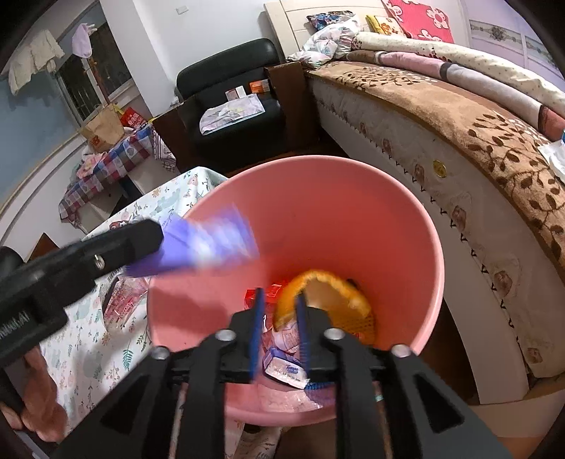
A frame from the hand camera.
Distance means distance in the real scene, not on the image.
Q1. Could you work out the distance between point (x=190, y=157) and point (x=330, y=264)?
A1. Approximately 1207mm.

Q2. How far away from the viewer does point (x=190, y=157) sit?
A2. Approximately 1178mm.

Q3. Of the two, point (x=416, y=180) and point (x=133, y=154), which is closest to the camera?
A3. Point (x=416, y=180) is in front.

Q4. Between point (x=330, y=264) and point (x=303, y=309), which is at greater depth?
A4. Point (x=330, y=264) sits farther back.

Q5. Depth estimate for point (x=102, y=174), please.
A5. It's about 1113mm away.

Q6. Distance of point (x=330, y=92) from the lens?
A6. 772mm, roughly.

